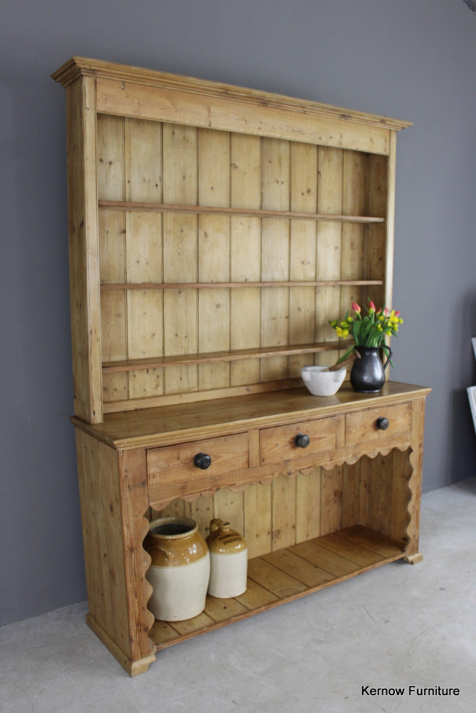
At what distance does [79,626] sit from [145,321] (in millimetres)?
1341

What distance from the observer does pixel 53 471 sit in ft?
8.82

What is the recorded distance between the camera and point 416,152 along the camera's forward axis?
3838 mm

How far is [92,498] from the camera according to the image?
2.51m

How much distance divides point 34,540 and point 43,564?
0.40ft

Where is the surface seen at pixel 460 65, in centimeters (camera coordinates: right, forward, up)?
(143, 398, 187)

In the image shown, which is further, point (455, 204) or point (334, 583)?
point (455, 204)

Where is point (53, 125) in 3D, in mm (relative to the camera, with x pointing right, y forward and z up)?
(-758, 2535, 946)

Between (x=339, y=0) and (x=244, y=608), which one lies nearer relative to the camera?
(x=244, y=608)

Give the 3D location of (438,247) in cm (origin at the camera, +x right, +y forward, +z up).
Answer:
(131, 405, 72)

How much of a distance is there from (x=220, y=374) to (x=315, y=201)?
105 cm

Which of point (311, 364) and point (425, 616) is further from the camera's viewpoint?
point (311, 364)

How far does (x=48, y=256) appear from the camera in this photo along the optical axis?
102 inches

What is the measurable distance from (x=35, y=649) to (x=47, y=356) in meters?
1.18

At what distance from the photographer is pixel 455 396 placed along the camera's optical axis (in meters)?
4.32

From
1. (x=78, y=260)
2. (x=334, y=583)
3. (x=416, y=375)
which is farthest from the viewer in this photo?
(x=416, y=375)

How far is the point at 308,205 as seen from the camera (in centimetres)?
322

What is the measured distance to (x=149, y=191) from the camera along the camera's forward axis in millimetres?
2729

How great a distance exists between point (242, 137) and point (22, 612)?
2373mm

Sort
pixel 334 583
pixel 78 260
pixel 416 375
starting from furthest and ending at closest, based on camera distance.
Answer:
pixel 416 375, pixel 334 583, pixel 78 260

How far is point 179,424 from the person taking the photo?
2.46 m

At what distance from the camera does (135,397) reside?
2768mm

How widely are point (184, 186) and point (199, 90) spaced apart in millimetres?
427
